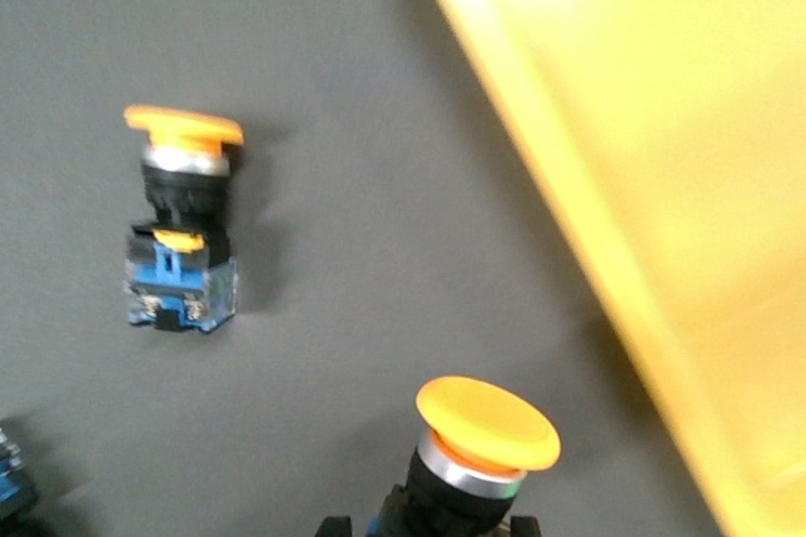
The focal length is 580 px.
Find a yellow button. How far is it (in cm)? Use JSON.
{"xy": [478, 419], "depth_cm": 14.7}
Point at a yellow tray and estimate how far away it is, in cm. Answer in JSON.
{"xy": [723, 150], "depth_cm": 24.1}
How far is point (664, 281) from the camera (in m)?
0.254
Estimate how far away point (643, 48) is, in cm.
22.8
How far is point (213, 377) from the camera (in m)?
0.255
